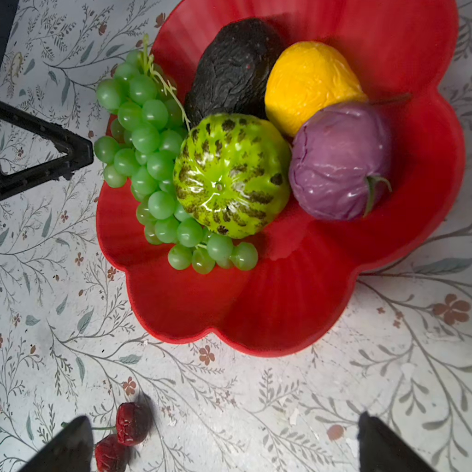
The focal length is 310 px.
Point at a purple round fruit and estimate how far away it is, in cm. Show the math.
Pixel: (340, 167)
Endpoints: (292, 161), (390, 161)
Size in the image = 390 - 292 = 98 px
Physical size: about 4.6 cm
Distance = focal length * physical size / size in the image = 310 * 4.6 / 98 = 14.6 cm
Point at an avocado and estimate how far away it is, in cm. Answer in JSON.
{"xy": [235, 65], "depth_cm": 19.8}
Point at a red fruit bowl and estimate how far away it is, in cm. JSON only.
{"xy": [269, 309], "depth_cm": 19.3}
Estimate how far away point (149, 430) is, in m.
0.259
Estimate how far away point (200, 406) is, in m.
0.238
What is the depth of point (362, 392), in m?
0.184
